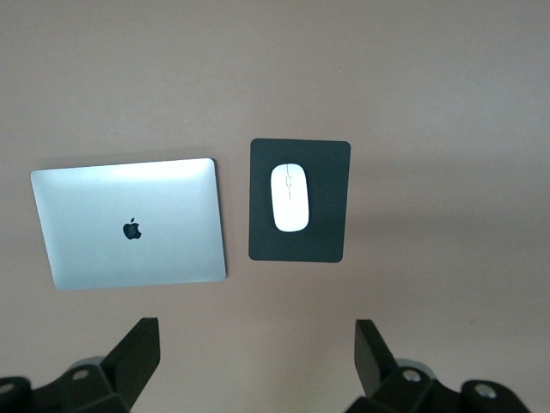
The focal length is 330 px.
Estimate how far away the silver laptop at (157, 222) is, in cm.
57.0
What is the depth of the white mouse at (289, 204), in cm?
53.1
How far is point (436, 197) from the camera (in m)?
0.569
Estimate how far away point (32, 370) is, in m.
0.624
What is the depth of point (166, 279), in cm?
58.4
